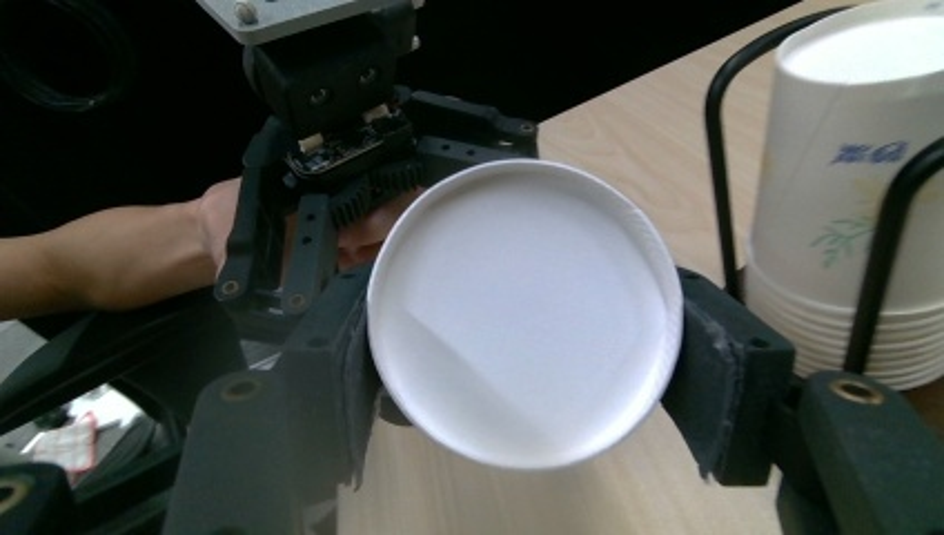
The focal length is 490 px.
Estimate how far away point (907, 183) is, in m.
0.117
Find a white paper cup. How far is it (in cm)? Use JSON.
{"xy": [526, 288], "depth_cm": 8.4}
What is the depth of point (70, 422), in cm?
141.5
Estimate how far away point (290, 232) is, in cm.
18.0
